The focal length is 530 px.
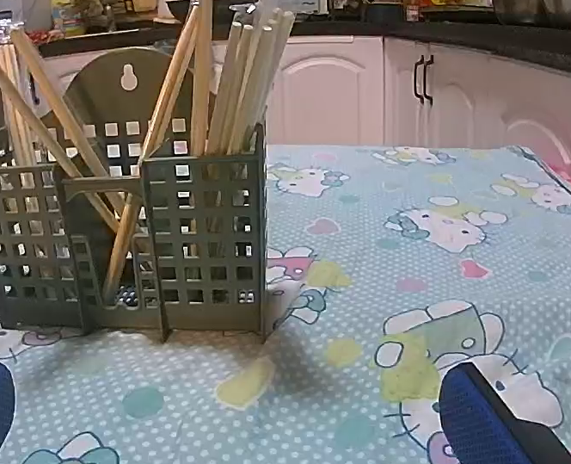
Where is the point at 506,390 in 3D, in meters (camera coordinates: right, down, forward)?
(0.112, 0.078, 0.240)

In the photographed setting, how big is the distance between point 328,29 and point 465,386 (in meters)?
1.667

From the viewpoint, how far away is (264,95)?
0.807 feet

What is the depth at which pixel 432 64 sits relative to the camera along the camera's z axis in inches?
47.90

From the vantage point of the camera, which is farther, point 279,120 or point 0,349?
point 279,120

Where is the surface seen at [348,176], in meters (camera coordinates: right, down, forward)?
(0.070, -0.061, 0.578)

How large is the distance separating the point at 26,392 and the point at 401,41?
57.08 inches

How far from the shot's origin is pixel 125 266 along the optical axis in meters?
0.303

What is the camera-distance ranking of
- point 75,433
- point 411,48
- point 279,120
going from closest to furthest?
1. point 75,433
2. point 411,48
3. point 279,120

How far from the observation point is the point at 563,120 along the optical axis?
64.4cm

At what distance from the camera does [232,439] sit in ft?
0.720

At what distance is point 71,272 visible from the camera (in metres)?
0.291

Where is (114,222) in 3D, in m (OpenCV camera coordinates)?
(-0.099, -0.005, 0.295)

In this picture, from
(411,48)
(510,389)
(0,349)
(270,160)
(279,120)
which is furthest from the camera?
(279,120)

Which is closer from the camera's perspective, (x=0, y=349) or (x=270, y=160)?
(x=0, y=349)

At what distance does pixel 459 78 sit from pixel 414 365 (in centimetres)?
92.0

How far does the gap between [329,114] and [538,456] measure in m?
1.696

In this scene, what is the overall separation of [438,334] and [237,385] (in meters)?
0.113

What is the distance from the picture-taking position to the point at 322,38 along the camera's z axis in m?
1.626

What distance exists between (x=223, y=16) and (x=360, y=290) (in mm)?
1508

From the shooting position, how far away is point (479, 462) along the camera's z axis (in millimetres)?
91

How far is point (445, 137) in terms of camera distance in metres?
1.171
